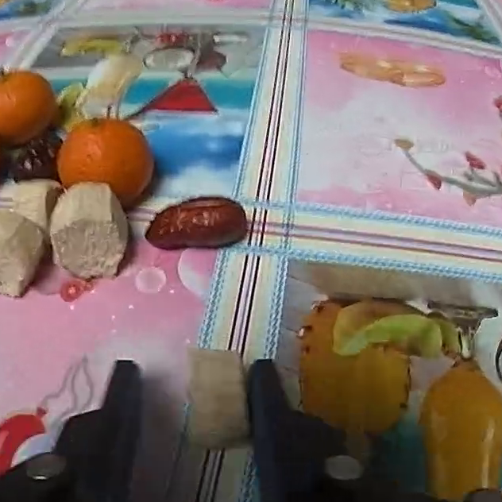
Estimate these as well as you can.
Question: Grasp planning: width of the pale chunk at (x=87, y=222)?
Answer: About 2.4 cm.

